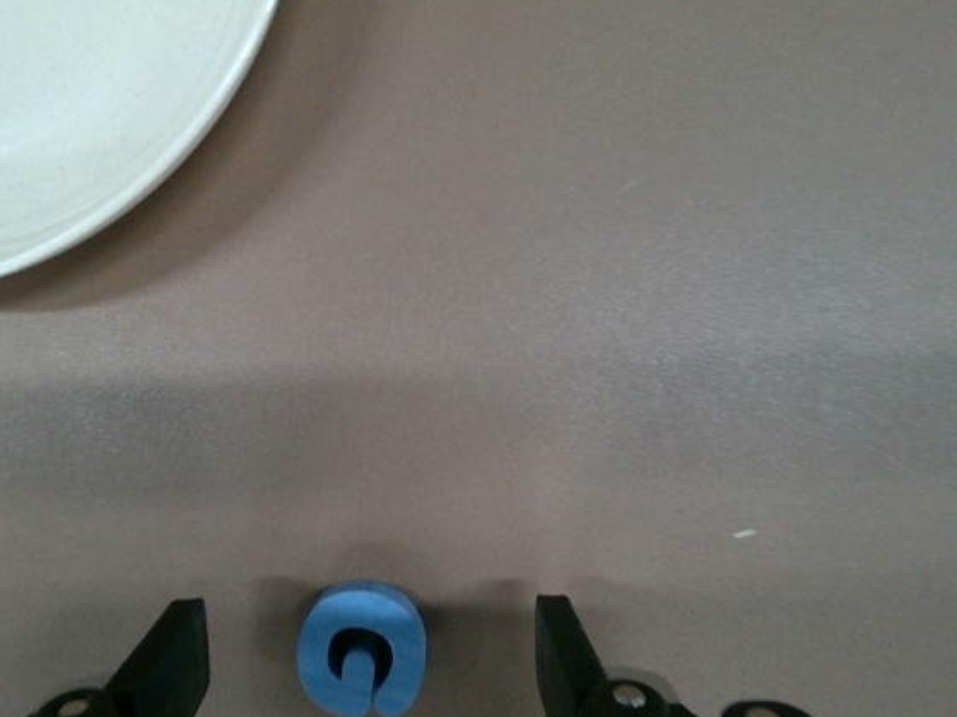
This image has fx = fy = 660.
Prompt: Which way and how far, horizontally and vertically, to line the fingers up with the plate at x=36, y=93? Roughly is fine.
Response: Left 88 mm and up 132 mm.

